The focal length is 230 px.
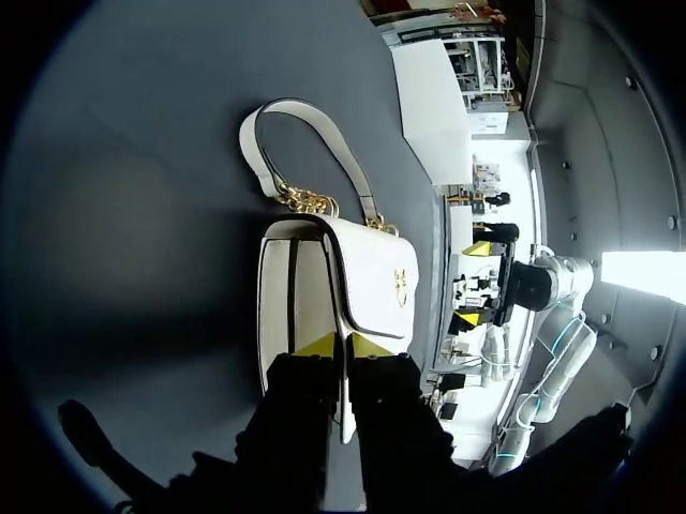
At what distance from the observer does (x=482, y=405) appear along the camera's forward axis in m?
3.703

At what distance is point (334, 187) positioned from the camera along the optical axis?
8.71 inches

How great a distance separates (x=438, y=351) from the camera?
1.201 m

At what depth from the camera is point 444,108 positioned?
0.382 m

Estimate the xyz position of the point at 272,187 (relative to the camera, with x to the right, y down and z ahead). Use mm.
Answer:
(-46, -44, 139)

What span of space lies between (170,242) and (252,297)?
63 millimetres

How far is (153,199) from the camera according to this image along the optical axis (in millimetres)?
82

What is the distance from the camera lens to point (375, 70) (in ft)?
1.068

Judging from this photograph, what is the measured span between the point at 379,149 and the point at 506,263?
271mm

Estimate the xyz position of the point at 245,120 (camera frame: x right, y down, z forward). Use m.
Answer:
(-0.064, -0.089, 0.121)

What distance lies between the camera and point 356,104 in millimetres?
258

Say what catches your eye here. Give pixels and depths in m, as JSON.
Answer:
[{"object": "small gold clasp", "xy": [398, 286], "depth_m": 0.164}]

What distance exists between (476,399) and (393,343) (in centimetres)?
581.6

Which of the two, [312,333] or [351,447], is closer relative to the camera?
[312,333]

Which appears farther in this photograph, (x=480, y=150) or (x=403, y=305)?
(x=480, y=150)

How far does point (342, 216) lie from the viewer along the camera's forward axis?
0.766 feet

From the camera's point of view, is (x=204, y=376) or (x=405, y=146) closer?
(x=204, y=376)

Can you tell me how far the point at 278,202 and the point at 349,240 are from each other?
70 mm
